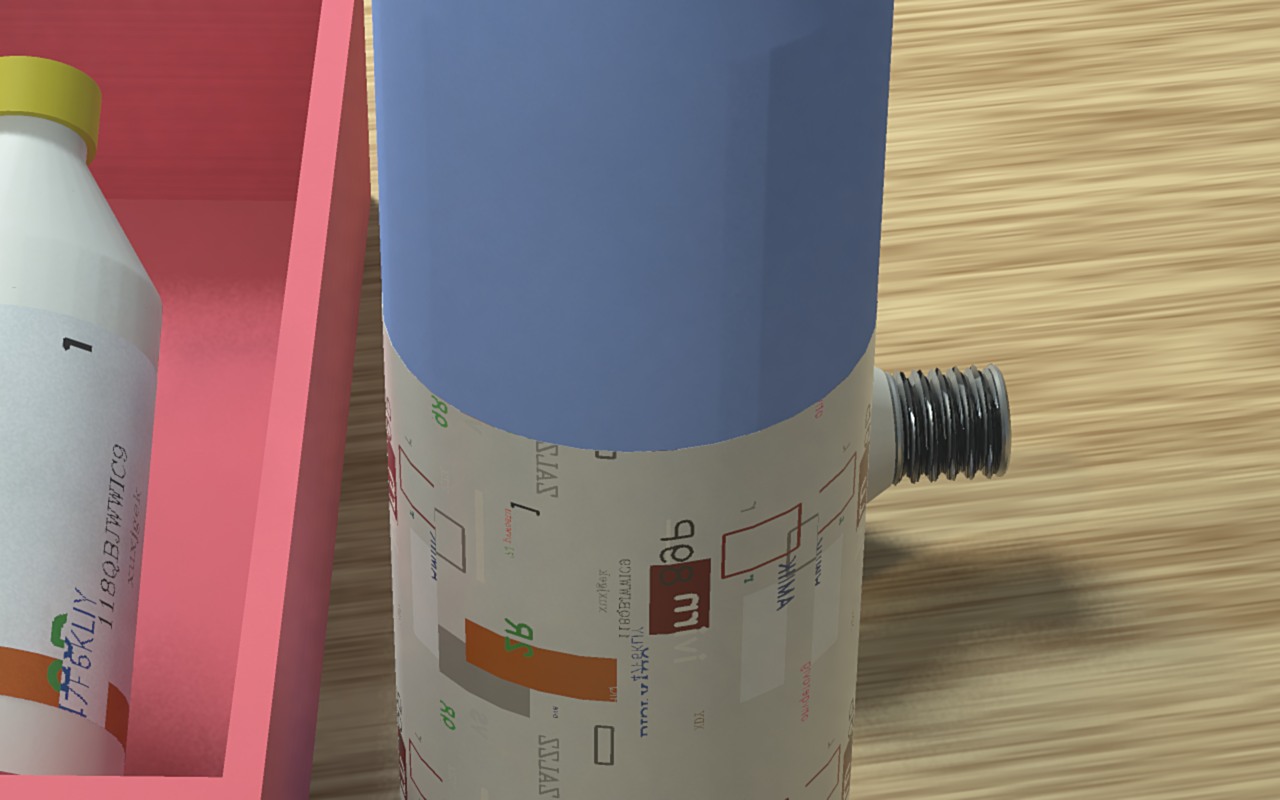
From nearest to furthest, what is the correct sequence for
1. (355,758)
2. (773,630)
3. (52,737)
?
(773,630) < (52,737) < (355,758)

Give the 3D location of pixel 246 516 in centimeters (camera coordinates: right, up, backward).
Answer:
(-8.8, -2.6, -90.5)

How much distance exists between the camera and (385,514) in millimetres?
911

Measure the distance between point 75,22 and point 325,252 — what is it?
139 mm

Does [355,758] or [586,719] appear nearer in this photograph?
[586,719]

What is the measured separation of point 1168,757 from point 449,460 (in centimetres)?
21.9

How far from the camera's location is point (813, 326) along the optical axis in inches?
26.82

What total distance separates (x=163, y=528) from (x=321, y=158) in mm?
91

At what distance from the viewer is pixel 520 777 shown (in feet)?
2.406

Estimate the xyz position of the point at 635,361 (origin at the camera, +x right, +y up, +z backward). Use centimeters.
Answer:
(-0.1, 0.6, -66.9)

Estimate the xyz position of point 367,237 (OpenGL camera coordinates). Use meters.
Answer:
(-0.067, 0.040, -0.996)

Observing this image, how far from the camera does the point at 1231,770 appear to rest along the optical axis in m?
0.847

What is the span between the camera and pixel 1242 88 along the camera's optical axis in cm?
105.3

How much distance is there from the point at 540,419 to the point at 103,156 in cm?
34.1

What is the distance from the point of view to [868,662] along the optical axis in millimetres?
873

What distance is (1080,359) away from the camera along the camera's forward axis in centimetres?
95.9

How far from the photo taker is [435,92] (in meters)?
0.653

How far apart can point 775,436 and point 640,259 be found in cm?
4.9

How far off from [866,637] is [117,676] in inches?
6.95

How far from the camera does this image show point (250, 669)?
757 millimetres

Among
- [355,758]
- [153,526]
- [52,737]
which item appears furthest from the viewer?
[153,526]

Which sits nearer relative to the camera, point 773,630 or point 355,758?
point 773,630
